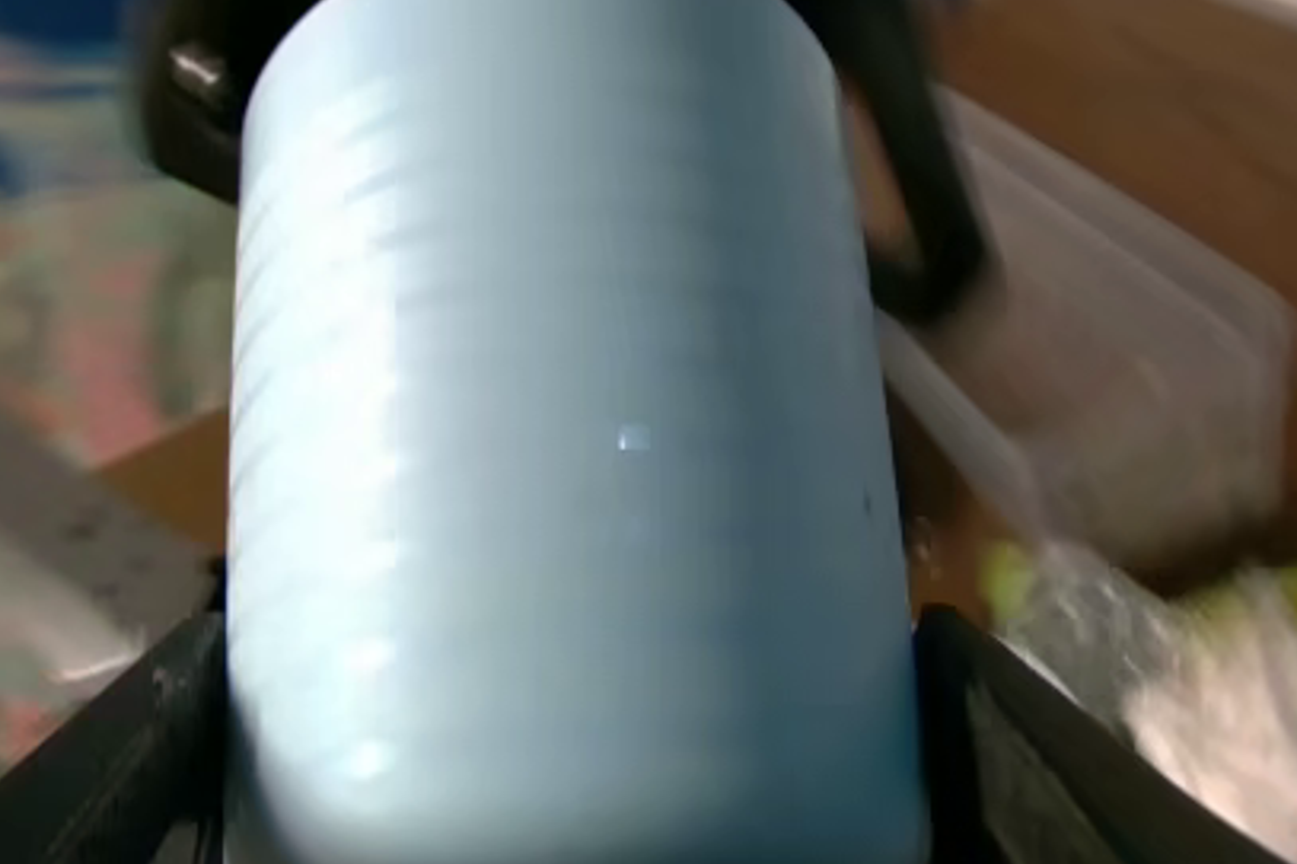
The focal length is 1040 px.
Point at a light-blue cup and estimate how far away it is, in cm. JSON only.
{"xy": [575, 613], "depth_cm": 7.9}
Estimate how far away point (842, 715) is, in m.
0.082
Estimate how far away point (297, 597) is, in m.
0.085
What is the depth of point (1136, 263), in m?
0.508
